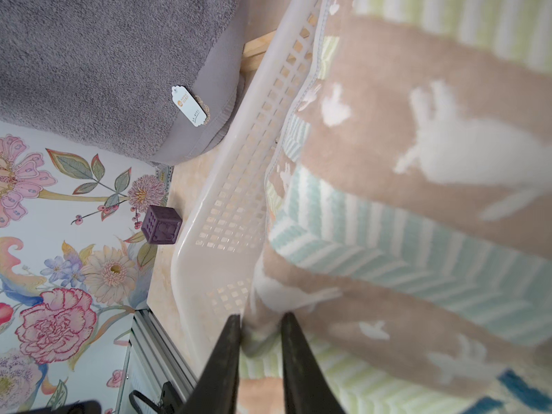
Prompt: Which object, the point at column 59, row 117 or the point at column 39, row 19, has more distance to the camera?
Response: The point at column 59, row 117

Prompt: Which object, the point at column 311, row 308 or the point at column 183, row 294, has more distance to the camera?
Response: The point at column 183, row 294

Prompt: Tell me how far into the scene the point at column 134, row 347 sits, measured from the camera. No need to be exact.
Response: 559mm

